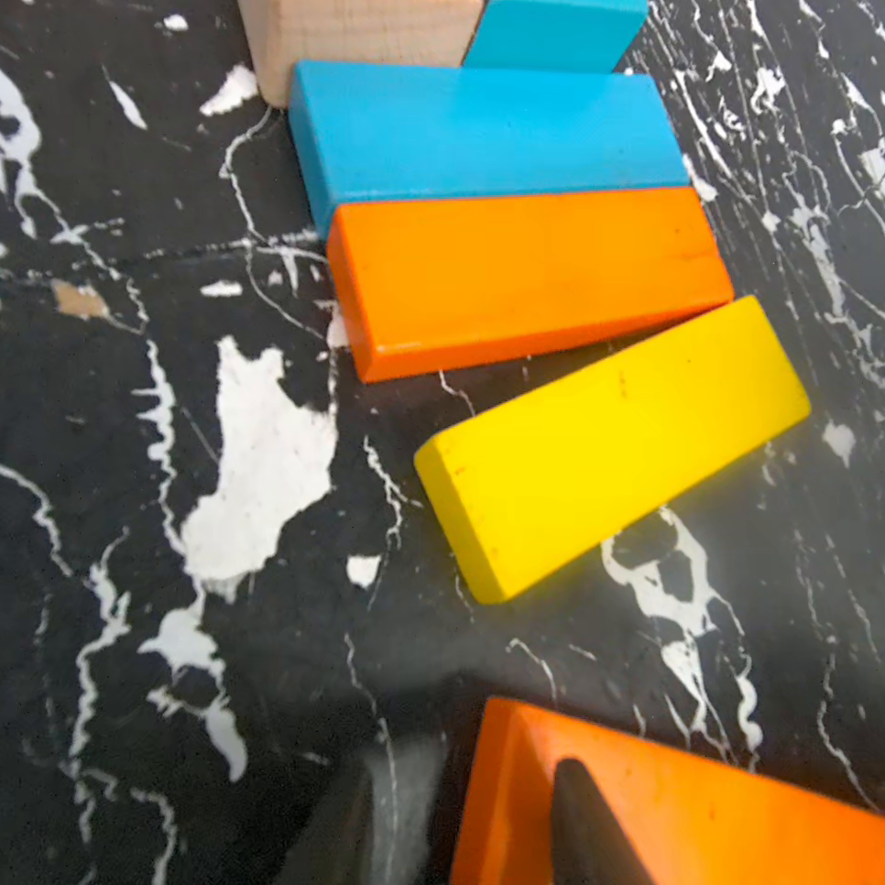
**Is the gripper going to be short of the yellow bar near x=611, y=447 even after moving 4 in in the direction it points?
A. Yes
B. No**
B.

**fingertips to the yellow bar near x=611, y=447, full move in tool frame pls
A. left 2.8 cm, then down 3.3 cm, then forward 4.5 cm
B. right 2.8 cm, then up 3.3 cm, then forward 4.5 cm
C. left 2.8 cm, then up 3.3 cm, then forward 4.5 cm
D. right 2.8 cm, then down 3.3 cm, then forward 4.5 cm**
B.

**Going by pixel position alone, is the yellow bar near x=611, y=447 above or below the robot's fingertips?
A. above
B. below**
A.

